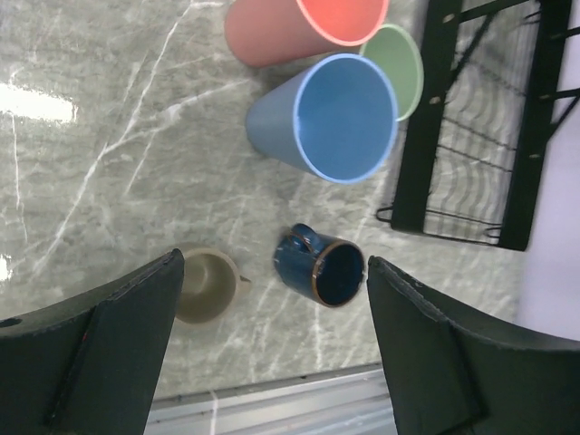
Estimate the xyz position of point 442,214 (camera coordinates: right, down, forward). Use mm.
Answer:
(224, -8, 513)

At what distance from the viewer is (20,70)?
0.247m

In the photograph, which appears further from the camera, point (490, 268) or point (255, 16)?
point (490, 268)

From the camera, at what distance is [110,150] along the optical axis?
11.17 inches

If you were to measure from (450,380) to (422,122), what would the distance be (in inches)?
15.15

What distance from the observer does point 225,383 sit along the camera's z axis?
1.208 ft

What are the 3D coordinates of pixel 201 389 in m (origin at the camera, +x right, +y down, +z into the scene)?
(-0.087, 0.170, 0.354)

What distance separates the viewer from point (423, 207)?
39.1 centimetres

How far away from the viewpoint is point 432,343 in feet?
0.268

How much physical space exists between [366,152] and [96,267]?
0.775ft

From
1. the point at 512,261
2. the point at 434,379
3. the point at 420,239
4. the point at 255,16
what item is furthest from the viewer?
the point at 512,261

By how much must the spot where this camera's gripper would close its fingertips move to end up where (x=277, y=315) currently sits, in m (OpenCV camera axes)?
(-0.006, 0.089, 0.244)

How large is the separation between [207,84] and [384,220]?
261 millimetres

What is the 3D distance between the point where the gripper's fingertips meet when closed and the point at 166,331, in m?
0.050

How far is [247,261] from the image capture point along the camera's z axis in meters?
0.365

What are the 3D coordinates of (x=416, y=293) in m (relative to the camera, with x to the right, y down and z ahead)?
(0.036, 0.021, 0.101)

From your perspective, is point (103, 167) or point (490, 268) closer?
point (103, 167)

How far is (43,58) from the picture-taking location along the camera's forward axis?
253 millimetres

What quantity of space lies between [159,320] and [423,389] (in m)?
0.087

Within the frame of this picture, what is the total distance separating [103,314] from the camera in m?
0.087

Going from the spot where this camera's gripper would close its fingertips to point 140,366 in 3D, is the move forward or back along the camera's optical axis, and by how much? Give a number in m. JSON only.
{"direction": "back", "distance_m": 0.040}

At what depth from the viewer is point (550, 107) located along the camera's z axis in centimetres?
54.9

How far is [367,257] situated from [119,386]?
0.391 m

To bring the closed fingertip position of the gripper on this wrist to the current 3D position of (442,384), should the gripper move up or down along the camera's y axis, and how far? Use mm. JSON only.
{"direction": "down", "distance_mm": 18}

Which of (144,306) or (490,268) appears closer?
(144,306)

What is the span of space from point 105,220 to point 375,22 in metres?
0.258

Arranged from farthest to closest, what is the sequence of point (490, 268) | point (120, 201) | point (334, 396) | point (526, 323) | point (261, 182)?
1. point (526, 323)
2. point (490, 268)
3. point (334, 396)
4. point (261, 182)
5. point (120, 201)
